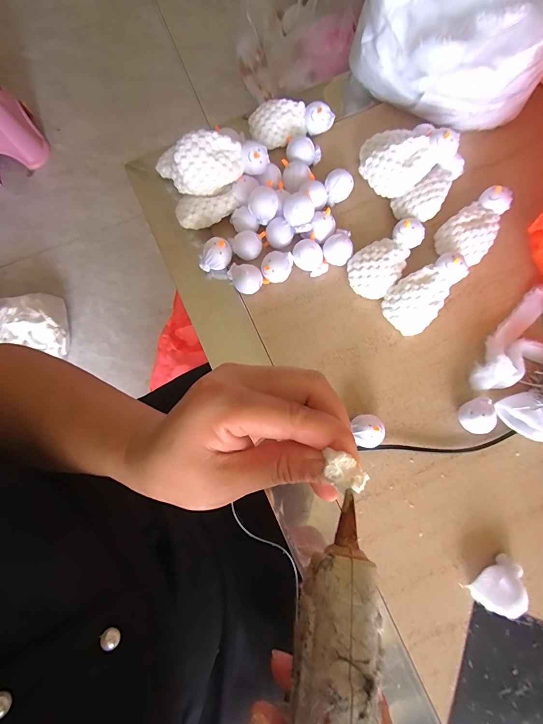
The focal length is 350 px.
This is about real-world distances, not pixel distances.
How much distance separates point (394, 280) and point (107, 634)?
0.306m

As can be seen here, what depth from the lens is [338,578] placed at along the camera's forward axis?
125 millimetres

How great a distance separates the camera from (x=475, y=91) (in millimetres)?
287

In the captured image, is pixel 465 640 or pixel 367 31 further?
pixel 367 31

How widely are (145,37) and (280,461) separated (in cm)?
179.4

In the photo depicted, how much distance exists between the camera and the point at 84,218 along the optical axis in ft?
3.688

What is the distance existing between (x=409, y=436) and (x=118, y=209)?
1.168 meters

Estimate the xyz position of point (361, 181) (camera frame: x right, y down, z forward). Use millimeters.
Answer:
(85, -171, 331)

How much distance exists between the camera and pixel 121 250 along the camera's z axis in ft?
3.589

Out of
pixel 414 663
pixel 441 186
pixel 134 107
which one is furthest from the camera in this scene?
pixel 134 107

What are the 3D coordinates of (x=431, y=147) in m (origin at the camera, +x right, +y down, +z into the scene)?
(0.133, -0.177, 0.289)

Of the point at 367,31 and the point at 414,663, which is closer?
the point at 414,663

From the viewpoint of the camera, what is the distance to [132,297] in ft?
3.353

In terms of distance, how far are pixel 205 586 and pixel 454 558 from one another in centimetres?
21.3

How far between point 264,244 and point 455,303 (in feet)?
0.577

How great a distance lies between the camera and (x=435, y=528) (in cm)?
27.2

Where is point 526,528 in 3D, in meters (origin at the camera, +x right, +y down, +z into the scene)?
(0.197, 0.128, 0.269)

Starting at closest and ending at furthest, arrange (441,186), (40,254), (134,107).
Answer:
(441,186) → (40,254) → (134,107)

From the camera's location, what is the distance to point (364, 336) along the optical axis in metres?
0.303

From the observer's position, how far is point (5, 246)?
1.121 metres

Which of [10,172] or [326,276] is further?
[10,172]

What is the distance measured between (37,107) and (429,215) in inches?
60.85

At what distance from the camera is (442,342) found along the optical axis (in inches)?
11.78
